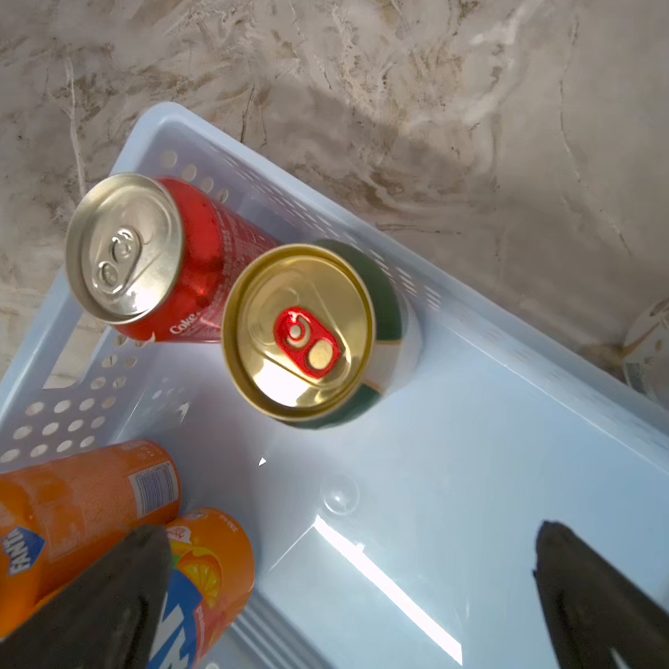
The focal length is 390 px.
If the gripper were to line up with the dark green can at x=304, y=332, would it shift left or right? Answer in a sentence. The lateral correction needed for the dark green can at x=304, y=332 is to the left.
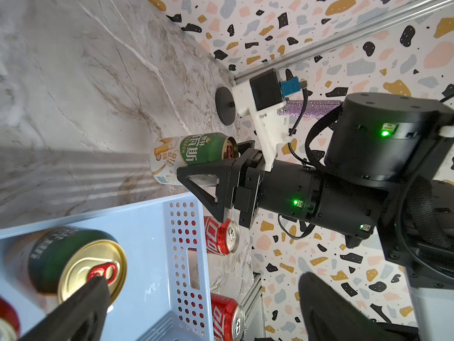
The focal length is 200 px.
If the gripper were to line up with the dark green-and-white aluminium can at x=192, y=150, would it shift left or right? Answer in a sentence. The lateral correction needed for the dark green-and-white aluminium can at x=192, y=150 is to the left.
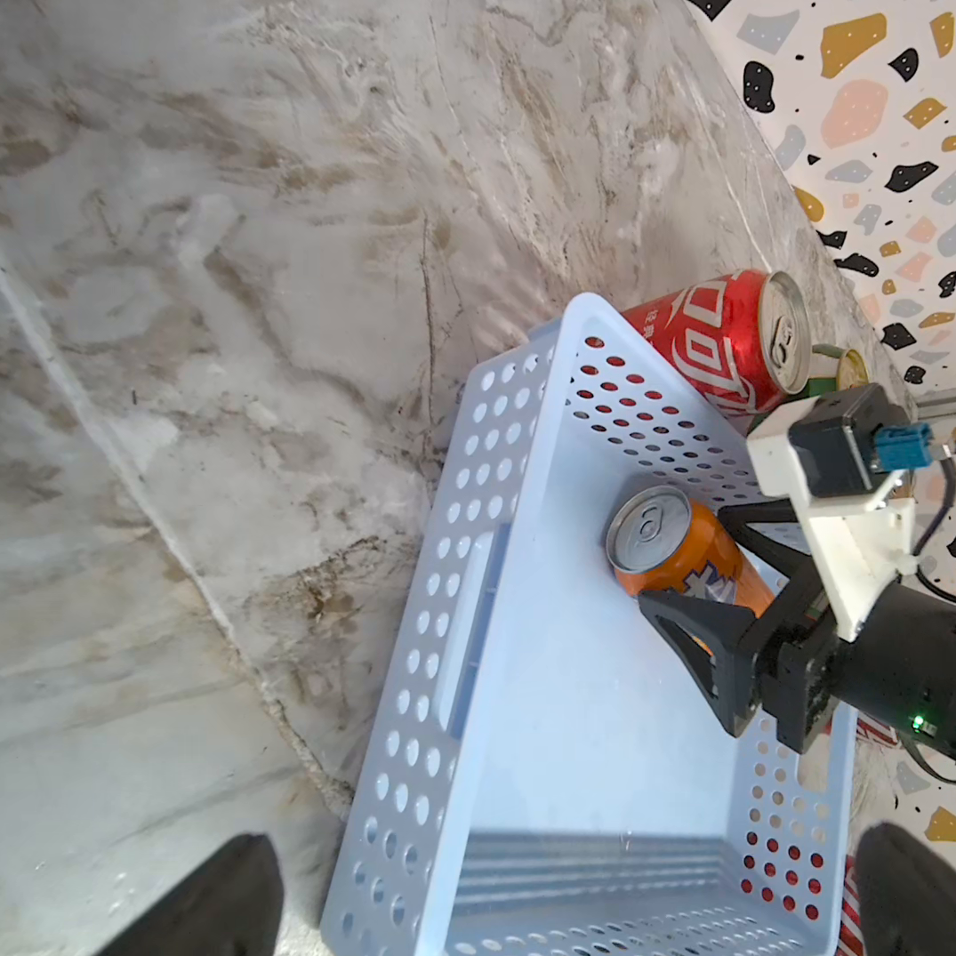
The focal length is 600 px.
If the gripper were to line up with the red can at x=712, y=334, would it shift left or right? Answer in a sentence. The lateral correction needed for the red can at x=712, y=334 is to the right.
